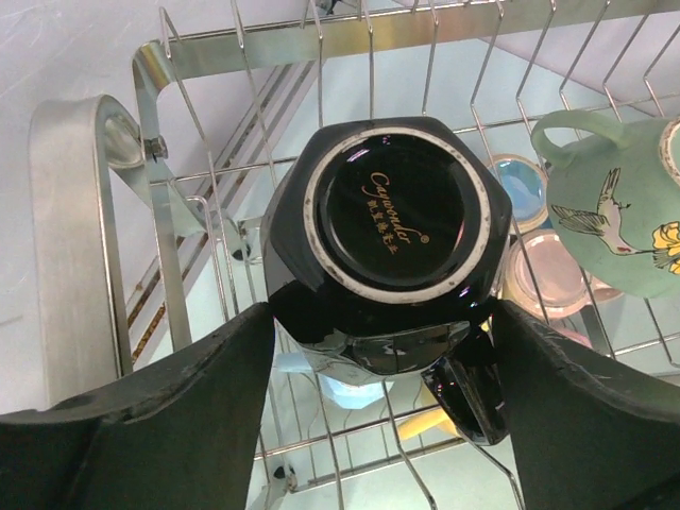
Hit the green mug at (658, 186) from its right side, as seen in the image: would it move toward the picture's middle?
yes

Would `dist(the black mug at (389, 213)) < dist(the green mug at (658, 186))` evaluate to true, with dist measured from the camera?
yes

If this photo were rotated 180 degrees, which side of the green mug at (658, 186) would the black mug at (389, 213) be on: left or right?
right

